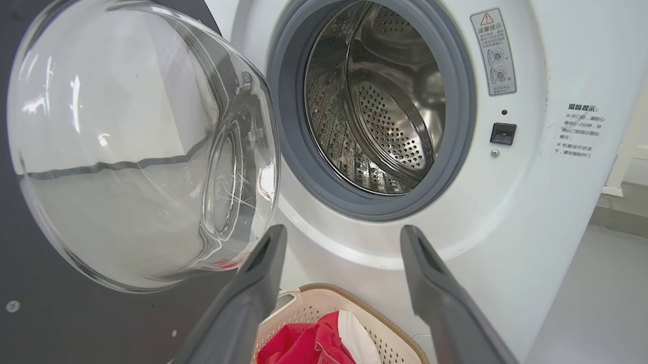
1. Straight-line distance, the spot at pixel (447, 33) to the machine seen at (342, 234)?
342 mm
2. camera distance: the machine seen at (342, 234) less than the bare steel drum seen at (382, 94)? Reply YES or NO.
YES
3. Depth-wise, the spot at pixel (406, 97) or the spot at pixel (600, 231): which comes first?
The spot at pixel (406, 97)
4. depth from camera for the spot at pixel (447, 33)
287 mm
